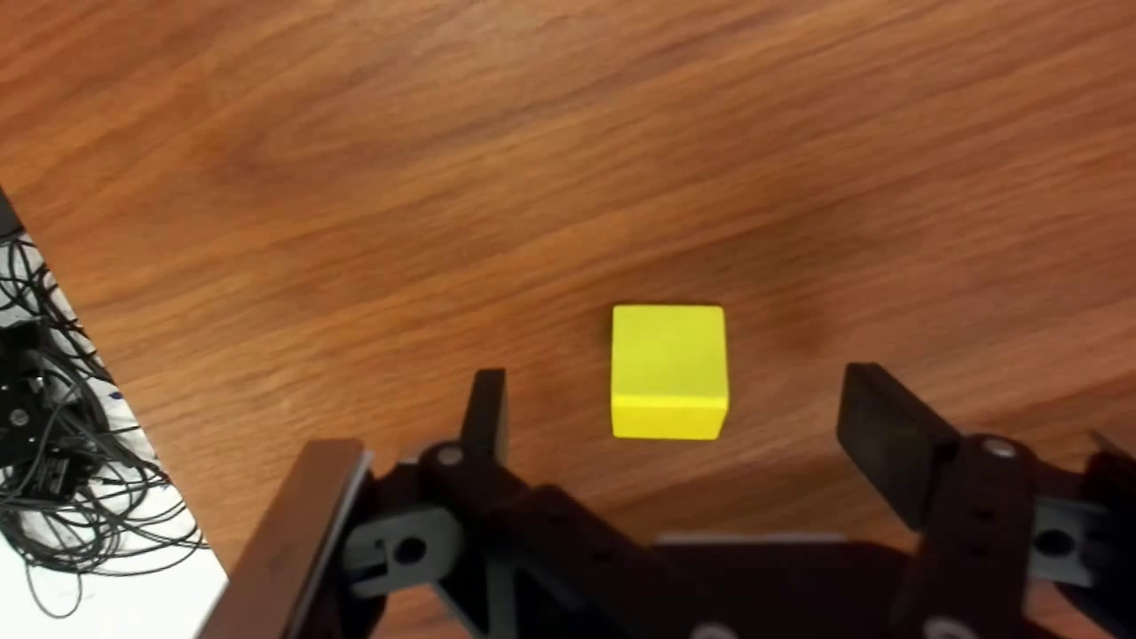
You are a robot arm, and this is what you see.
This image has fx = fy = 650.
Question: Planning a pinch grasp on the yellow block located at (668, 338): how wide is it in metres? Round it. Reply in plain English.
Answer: Roughly 0.03 m.

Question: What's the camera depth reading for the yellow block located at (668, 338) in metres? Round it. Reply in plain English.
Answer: Roughly 0.18 m.

